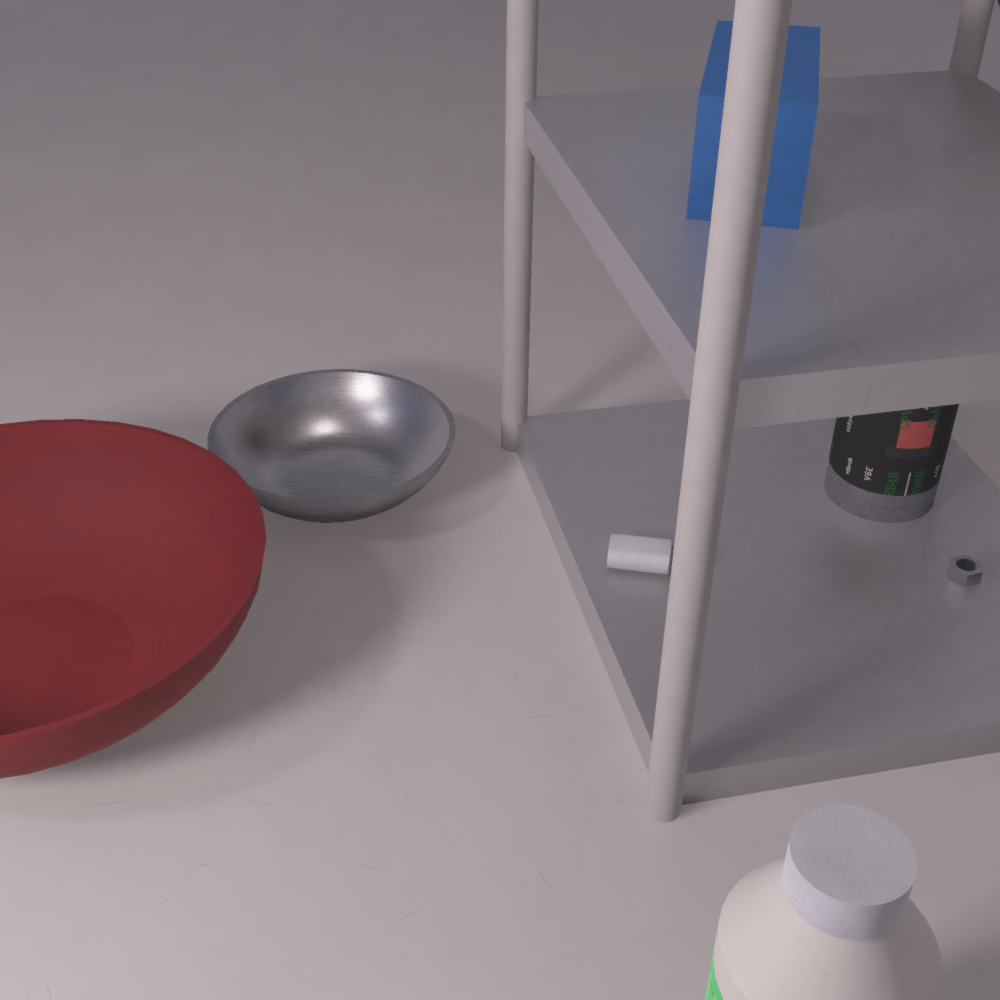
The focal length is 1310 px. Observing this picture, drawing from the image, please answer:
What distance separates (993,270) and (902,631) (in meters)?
0.16

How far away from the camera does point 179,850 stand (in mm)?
456

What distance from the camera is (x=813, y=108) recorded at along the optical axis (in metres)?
0.43

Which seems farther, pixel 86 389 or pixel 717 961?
pixel 86 389

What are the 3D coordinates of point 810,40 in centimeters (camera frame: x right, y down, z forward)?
(11.5, -17.0, 48.3)

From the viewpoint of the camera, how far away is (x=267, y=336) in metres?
0.76

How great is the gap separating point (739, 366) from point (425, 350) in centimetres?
40.1

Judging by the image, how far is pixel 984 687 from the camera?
0.50 meters

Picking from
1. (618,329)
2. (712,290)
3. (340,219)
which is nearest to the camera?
(712,290)

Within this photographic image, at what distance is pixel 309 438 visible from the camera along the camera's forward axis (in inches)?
25.83

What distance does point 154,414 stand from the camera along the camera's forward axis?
68.5cm

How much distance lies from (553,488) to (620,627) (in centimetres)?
10.0

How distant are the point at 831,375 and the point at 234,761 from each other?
0.861ft

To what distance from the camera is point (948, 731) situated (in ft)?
1.59

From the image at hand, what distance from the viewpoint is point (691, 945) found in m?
0.43

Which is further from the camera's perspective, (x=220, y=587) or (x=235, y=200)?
(x=235, y=200)

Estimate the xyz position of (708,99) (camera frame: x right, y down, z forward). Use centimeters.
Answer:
(6.9, -13.3, 43.3)
